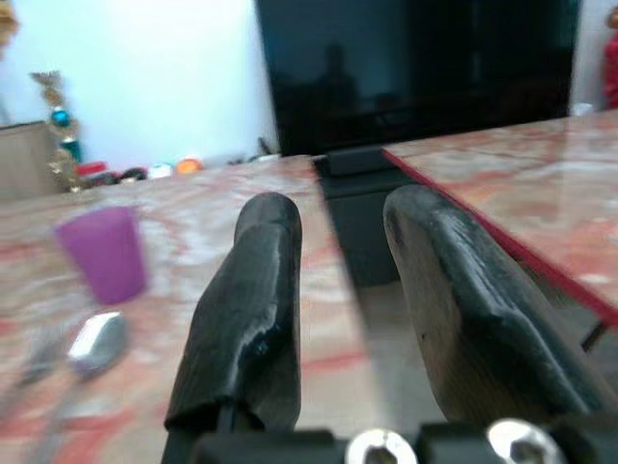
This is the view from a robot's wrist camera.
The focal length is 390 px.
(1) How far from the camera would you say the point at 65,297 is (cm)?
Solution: 42.3
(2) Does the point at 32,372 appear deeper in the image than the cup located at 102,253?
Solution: No
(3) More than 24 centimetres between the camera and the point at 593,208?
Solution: Yes
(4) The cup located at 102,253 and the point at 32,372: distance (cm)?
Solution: 10.7
